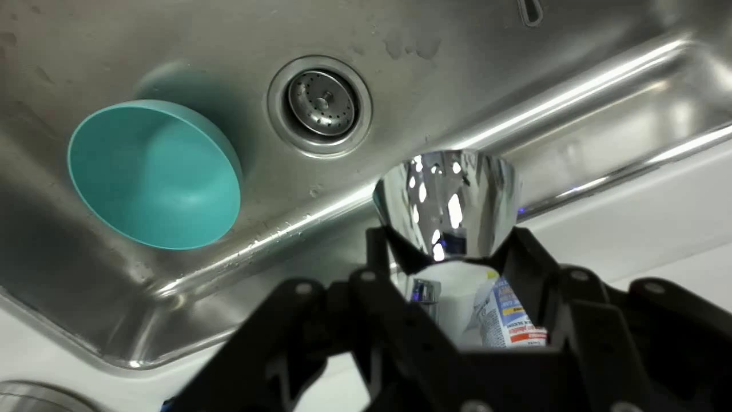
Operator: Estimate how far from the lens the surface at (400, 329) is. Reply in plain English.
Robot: I'd estimate 9.3 cm.
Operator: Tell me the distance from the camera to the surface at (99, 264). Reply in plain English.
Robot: It's about 53.5 cm away.
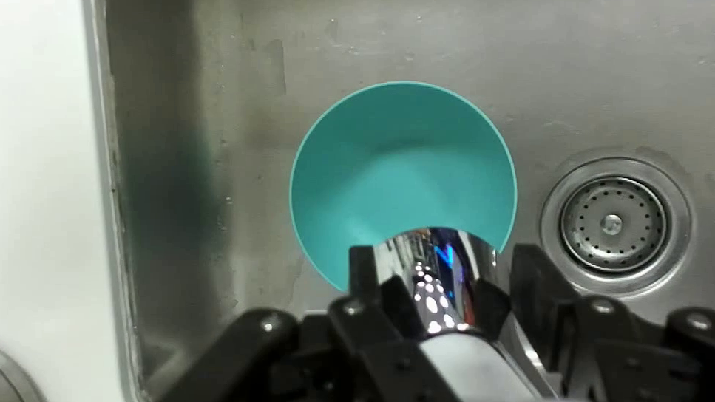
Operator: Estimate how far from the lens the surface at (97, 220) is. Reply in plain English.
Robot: I'd estimate 37.1 cm.
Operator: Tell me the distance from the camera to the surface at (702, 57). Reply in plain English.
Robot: It's about 42.2 cm away.
